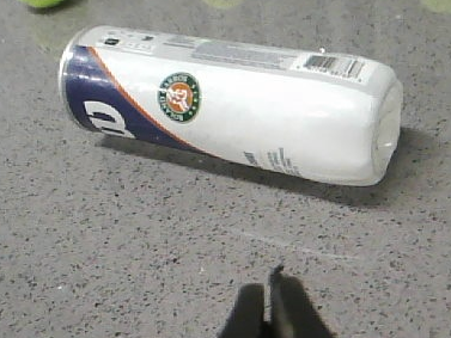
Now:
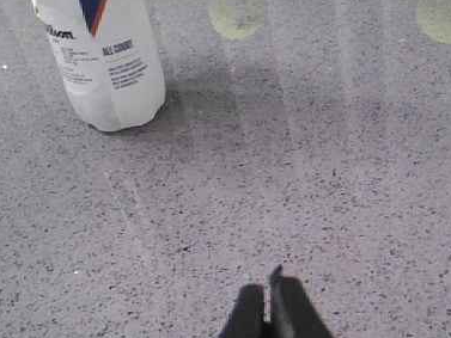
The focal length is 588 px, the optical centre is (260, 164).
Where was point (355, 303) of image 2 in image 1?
[354, 323]
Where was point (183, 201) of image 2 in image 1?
[171, 205]
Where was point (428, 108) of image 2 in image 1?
[428, 96]
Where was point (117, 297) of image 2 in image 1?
[104, 316]
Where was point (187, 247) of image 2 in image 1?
[176, 259]
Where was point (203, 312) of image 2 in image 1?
[195, 333]
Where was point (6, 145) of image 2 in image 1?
out of view
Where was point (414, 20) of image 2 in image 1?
out of view
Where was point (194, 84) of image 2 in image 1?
hidden
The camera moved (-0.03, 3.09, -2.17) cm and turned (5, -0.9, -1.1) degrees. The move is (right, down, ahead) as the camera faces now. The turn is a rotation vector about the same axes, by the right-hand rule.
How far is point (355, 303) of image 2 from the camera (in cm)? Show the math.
Same point in image 1: (354, 323)
Lens distortion: small
Corrected for the turn = (354, 323) rotated by (-5, 0.9, 1.1) degrees = (363, 382)
Parallax in y = 382 - 303 = 79 px
Pixels from centre = 382 - 164 = 218 px
Depth = (focal length × move down - pixels from centre × move ahead) / parallax = (588 × 3.09 - 218 × (-2.17)) / 79 = (1816.92 - (-473.06)) / 79 = 2289.98 / 79 = 29.0 cm
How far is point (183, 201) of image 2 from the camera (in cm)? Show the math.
Same point in image 1: (171, 205)
Lens distortion: small
Corrected for the turn = (171, 205) rotated by (-5, 0.9, 1.1) degrees = (178, 255)
Parallax in y = 255 - 201 = 54 px
Pixels from centre = 255 - 164 = 91 px
Depth = (focal length × move down - pixels from centre × move ahead) / parallax = (588 × 3.09 - 91 × (-2.17)) / 54 = (1816.92 - (-197.47)) / 54 = 2014.39 / 54 = 37.3 cm
